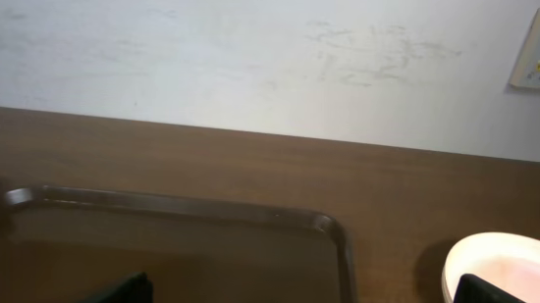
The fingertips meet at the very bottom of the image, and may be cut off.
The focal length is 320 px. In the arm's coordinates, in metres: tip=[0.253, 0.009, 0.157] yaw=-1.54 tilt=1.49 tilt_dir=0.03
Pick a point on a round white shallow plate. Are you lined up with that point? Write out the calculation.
Round white shallow plate: at (538, 272)
Where the gripper would land if lowered straight down: below the image
Offset right in the image ≈ 0.259 m
Offset up in the image ≈ 0.174 m
Image right, in the arm's axes = (cos(yaw), sin(yaw)) = (cos(-1.54), sin(-1.54)) = (0.031, -1.000)
Image up, in the arm's axes = (-sin(yaw), cos(yaw)) = (1.000, 0.031)
Move = offset right · image right + offset up · image up = 0.259 · (0.031, -1.000) + 0.174 · (1.000, 0.031) = (0.182, -0.254) m
Target = tip + move = (0.253, 0.009) + (0.182, -0.254) = (0.435, -0.245) m
Length of the move = √(0.182² + (-0.254)²) = 0.312 m
Lined up (within 0.02 m)? 0.312 ≥ 0.02, so no
